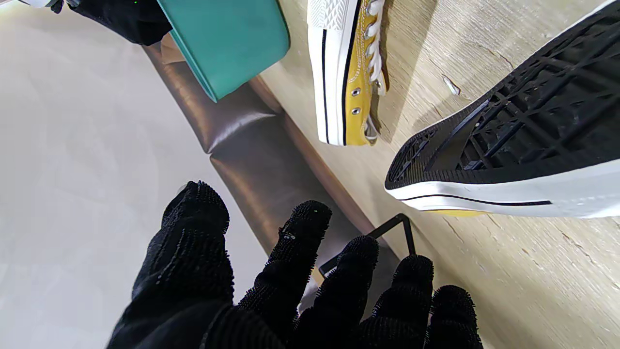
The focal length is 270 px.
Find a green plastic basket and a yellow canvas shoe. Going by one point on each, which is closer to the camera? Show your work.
Green plastic basket: at (229, 33), depth ≈ 35.8 cm
Yellow canvas shoe: at (343, 20), depth ≈ 18.2 cm
Comparison: 18.2 < 35.8
Answer: yellow canvas shoe
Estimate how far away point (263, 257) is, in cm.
56.6
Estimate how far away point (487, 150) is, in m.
0.120
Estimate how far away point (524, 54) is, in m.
0.145
